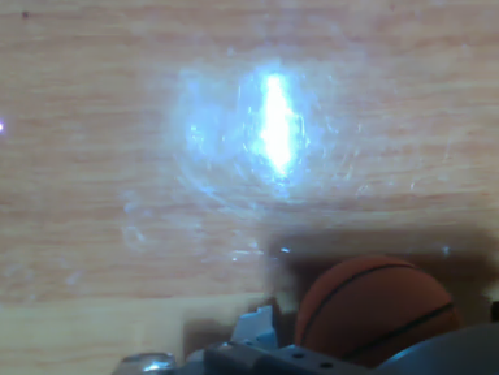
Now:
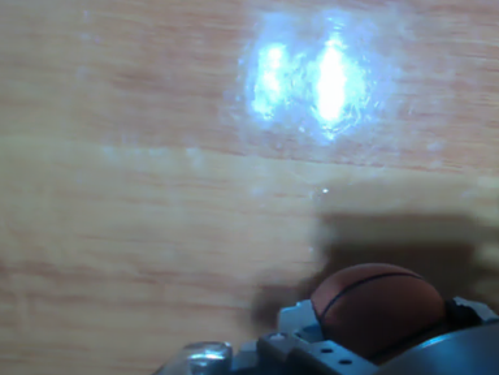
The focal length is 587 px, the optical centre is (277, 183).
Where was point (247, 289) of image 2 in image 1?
out of view
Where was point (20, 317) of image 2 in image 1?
out of view
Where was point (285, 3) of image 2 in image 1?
[200, 63]
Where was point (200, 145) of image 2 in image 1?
[100, 292]
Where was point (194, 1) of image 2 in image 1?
[62, 79]
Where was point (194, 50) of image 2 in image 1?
[72, 150]
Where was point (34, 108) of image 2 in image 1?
out of view
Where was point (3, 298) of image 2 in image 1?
out of view
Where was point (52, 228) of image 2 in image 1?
out of view
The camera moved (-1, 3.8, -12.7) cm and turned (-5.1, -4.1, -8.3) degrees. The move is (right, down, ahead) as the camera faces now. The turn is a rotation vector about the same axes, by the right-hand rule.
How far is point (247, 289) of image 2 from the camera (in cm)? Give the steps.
Match in image 1: out of view, so can't triangulate
Depth by eye ≈ 38.3 cm
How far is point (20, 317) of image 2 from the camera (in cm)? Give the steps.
Match in image 1: out of view, so can't triangulate
Depth by eye ≈ 39.7 cm
